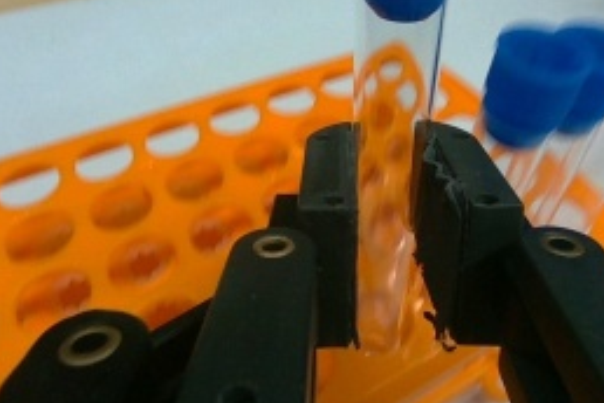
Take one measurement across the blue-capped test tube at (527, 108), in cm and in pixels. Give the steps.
Actual size ≈ 1.4 cm
Edges: (484, 87), (558, 124)
Size in the image = √((558 - 484)² + (124 - 87)²) = 83 px
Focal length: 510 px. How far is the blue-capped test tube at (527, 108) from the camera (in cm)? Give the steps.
Distance = focal length · actual size / size in the image = 510 · 1.4 / 83 = 8.6 cm
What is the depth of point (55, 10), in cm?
32.4
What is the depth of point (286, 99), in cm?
19.9
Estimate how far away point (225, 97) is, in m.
0.19
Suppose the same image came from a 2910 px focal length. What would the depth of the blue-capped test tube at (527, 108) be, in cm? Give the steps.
Distance = focal length · actual size / size in the image = 2910 · 1.4 / 83 = 49.1 cm
